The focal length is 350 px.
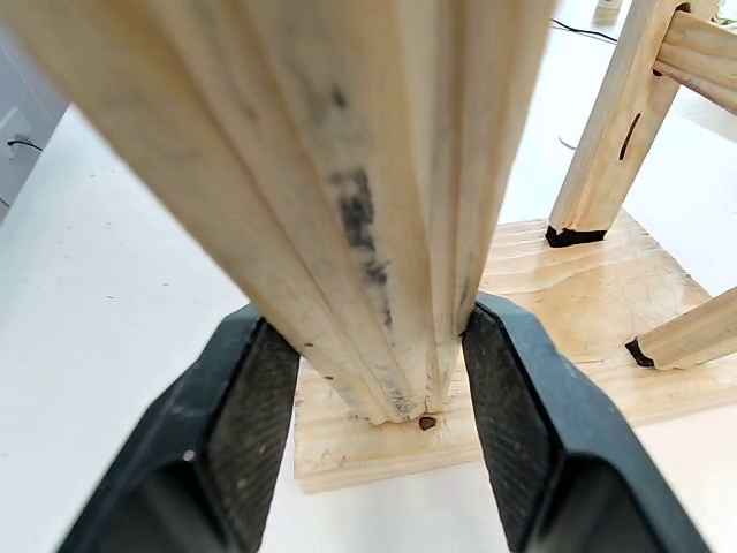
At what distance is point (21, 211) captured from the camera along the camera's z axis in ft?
1.104

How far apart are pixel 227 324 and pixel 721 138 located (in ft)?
1.656

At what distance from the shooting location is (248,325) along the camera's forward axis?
0.229ft

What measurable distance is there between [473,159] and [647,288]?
0.221m

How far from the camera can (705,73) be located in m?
0.144

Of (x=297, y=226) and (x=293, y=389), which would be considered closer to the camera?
(x=297, y=226)

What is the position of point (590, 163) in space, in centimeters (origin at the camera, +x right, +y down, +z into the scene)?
(12.3, -7.0, 20.3)

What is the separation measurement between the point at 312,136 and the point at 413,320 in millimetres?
43

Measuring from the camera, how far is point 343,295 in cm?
6.3

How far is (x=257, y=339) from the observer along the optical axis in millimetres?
67

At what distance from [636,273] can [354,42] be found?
25.4 cm

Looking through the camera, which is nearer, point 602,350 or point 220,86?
point 220,86

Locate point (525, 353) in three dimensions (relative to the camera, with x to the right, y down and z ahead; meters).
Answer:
(0.027, 0.012, 0.064)

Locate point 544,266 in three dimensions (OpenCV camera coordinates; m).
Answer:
(0.109, -0.012, 0.230)

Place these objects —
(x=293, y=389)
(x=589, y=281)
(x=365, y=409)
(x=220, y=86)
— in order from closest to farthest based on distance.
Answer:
(x=220, y=86) < (x=293, y=389) < (x=365, y=409) < (x=589, y=281)

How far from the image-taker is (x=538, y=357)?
0.207 feet

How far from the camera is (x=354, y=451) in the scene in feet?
0.481

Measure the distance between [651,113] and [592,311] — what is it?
0.364ft

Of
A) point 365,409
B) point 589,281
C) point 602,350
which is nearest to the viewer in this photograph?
point 365,409

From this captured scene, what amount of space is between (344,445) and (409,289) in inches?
4.24

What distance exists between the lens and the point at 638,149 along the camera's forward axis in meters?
0.199

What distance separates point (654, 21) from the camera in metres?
0.154

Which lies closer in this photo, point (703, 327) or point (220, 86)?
point (220, 86)
